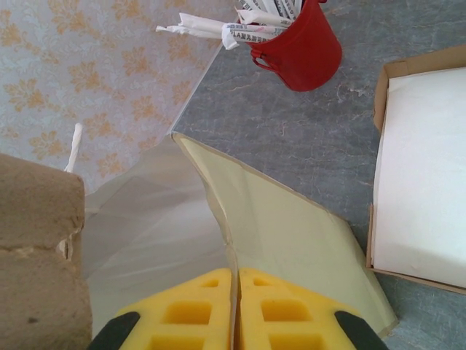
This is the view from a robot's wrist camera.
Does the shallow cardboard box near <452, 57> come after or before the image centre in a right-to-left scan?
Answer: before
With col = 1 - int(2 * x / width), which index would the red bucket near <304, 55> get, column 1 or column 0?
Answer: column 0
